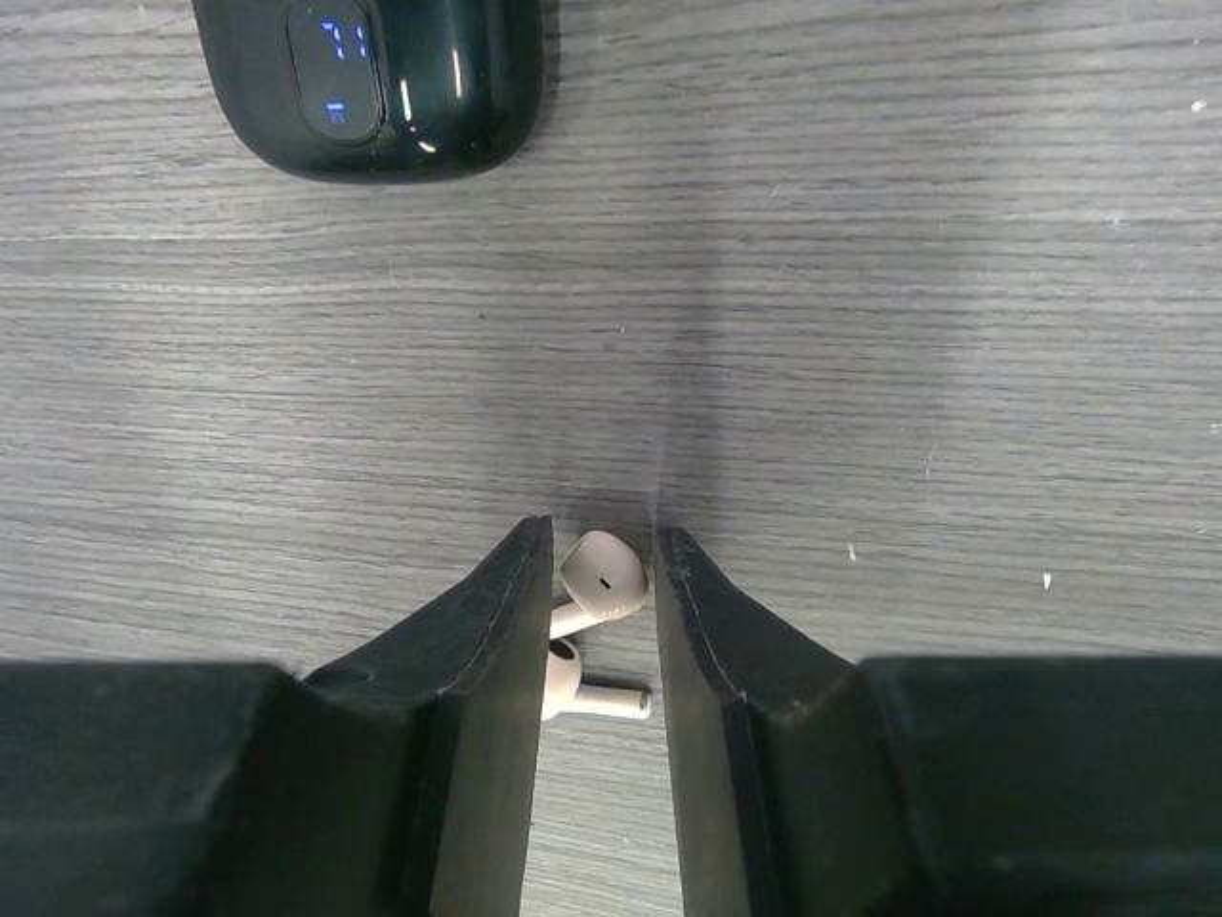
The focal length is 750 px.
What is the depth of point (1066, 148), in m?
0.107
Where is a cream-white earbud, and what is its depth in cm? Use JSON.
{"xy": [604, 581], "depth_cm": 14.8}
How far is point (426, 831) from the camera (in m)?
0.060
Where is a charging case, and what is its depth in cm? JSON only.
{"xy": [340, 90], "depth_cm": 10.6}
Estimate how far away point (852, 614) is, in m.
0.147
